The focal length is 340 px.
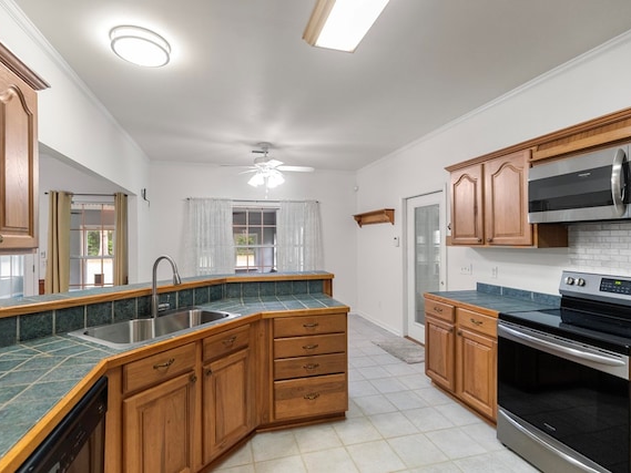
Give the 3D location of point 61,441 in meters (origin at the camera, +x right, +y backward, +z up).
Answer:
(-0.76, -0.99, -0.62)

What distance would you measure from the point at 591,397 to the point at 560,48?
2.19m

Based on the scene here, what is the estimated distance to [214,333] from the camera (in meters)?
1.99

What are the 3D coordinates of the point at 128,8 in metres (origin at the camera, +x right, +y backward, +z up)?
(-1.04, -1.84, 1.26)

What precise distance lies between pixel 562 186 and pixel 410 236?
2470 millimetres

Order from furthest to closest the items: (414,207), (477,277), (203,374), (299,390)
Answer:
(414,207) → (477,277) → (299,390) → (203,374)

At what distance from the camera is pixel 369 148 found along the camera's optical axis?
15.7ft

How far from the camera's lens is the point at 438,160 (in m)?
4.00

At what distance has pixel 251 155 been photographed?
5010 millimetres

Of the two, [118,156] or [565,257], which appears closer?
[565,257]

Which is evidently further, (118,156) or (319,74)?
(118,156)

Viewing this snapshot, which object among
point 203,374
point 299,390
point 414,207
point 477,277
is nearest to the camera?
point 203,374

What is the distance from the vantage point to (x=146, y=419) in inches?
63.0

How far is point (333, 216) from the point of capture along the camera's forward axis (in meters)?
6.22

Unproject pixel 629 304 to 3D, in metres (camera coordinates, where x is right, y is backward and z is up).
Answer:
(1.85, -2.02, -0.40)

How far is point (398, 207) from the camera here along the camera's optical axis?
4.86m

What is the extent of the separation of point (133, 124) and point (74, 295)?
93.6 inches

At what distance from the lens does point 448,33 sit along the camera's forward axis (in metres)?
2.12

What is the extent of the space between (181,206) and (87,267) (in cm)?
170

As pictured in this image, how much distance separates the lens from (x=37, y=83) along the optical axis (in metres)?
1.50

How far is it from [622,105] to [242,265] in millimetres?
5065

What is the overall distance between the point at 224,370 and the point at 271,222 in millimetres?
4081

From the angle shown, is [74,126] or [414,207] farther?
[414,207]
